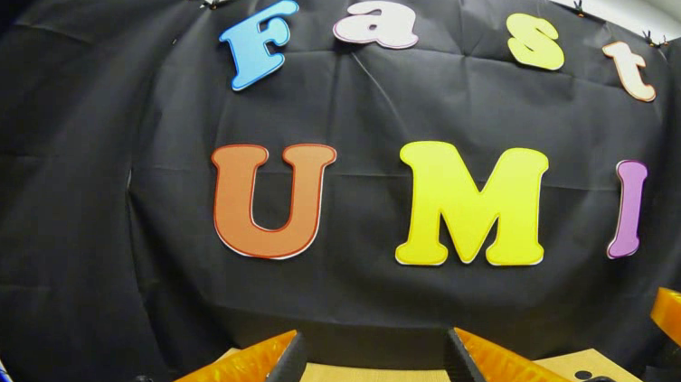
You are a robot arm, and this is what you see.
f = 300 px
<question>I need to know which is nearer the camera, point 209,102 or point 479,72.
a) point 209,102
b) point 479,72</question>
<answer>b) point 479,72</answer>
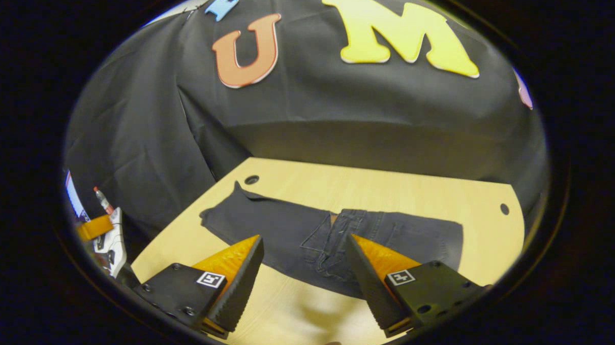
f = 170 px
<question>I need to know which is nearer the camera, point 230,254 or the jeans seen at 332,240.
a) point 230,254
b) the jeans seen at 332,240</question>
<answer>a) point 230,254</answer>
